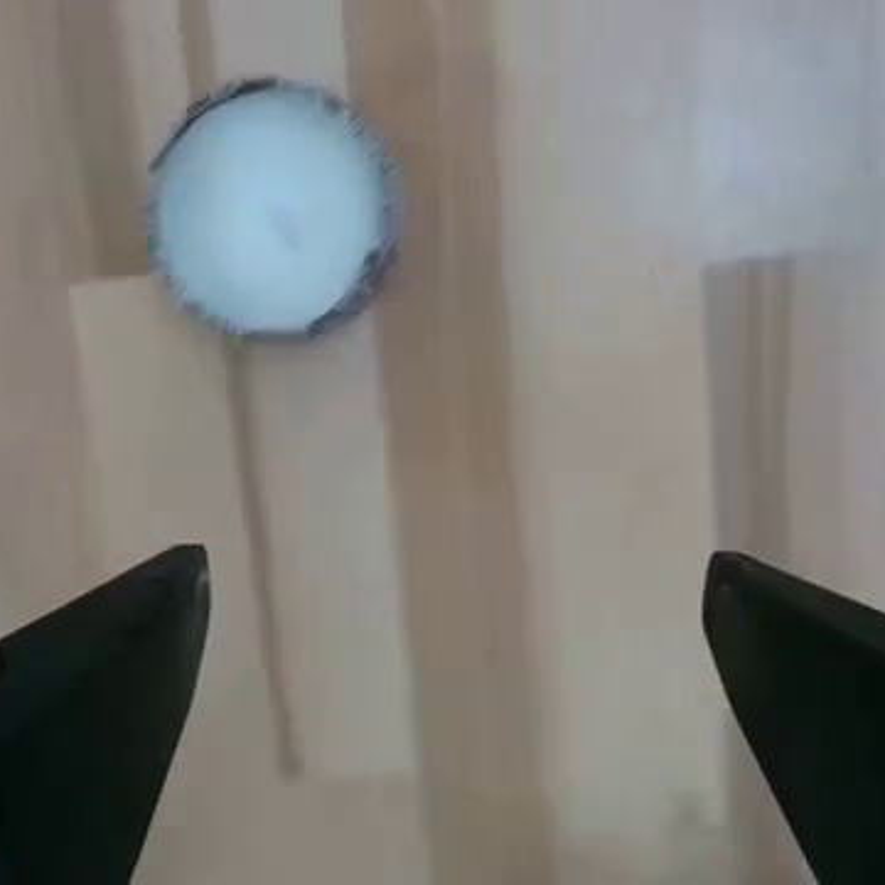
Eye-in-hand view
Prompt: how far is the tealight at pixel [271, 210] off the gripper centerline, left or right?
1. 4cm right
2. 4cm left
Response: 2. 4cm left

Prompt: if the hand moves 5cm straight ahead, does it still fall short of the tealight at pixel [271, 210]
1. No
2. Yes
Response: 2. Yes

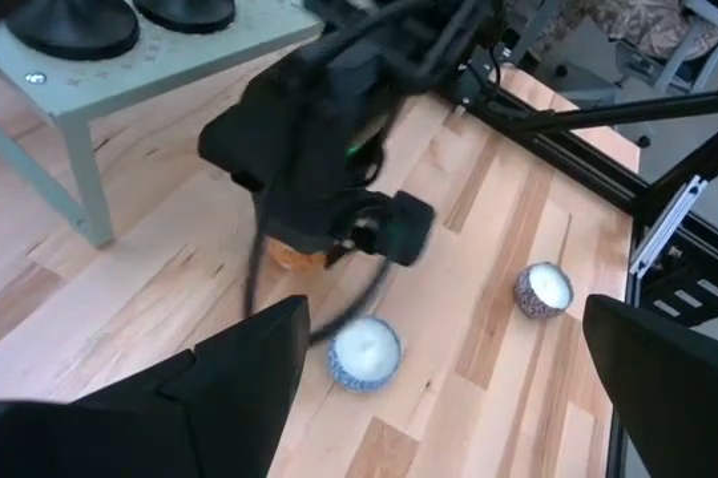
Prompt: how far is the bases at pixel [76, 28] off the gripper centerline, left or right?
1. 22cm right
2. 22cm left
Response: 2. 22cm left

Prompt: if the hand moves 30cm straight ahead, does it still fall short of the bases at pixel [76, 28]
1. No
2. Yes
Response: 1. No

